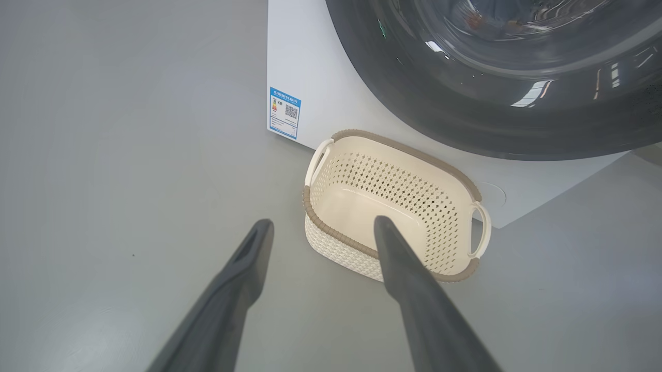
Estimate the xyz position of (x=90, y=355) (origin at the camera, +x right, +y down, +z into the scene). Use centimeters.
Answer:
(-29.7, 21.9, 29.3)

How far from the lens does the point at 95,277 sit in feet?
1.12

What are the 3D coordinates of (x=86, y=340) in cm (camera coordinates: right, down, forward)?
(-30.8, 20.5, 30.0)

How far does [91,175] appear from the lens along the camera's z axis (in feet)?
1.37

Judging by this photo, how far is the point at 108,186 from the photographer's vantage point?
1.367 feet

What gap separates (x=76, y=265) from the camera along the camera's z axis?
0.34m

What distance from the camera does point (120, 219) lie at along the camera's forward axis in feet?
1.29

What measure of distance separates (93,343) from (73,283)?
8.9 cm

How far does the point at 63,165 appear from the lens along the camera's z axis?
41.2cm

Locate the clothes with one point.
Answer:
(470, 20)

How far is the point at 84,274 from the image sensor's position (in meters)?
0.34

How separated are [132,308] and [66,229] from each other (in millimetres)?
164

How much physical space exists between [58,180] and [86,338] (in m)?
0.26

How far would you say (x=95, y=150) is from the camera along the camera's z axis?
0.44 meters

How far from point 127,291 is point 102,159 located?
0.815 feet
